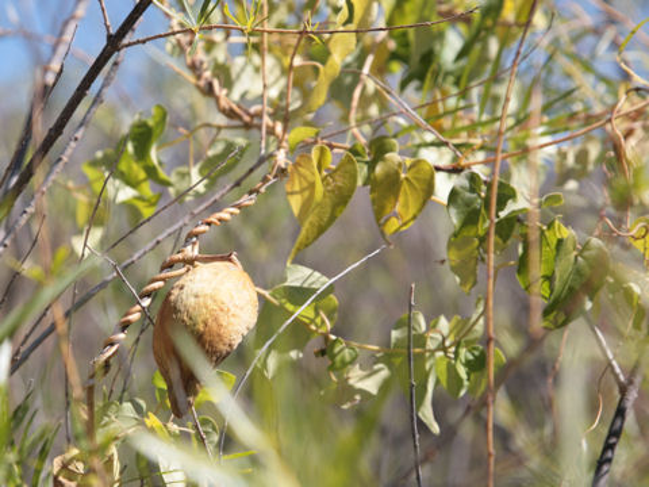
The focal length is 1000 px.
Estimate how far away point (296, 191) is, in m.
0.492
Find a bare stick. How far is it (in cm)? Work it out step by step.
Location: (295, 31)
Opposite edges: (119, 48), (476, 10)
Size in pixels = √((476 − 119)² + (48 − 10)²) = 359 px
Actual size ≈ 15.7 cm
Distance from the camera = focal length × actual size ÷ size in pixels = 1000 × 15.7 ÷ 359 = 43.7 cm
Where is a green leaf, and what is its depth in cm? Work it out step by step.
Location: (329, 203)
Opposite edges: (290, 261), (354, 160)
Size in pixels = √((354 − 290)² + (261 − 160)²) = 120 px
Actual size ≈ 5.9 cm
Distance from the camera = focal length × actual size ÷ size in pixels = 1000 × 5.9 ÷ 120 = 49.2 cm
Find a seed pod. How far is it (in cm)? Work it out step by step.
Location: (204, 321)
Opposite edges: (172, 410), (234, 263)
Size in pixels = √((234 − 172)² + (410 − 263)²) = 160 px
Actual size ≈ 6.5 cm
Distance from the camera = focal length × actual size ÷ size in pixels = 1000 × 6.5 ÷ 160 = 40.6 cm
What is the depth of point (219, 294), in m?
0.407
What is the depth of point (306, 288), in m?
0.488
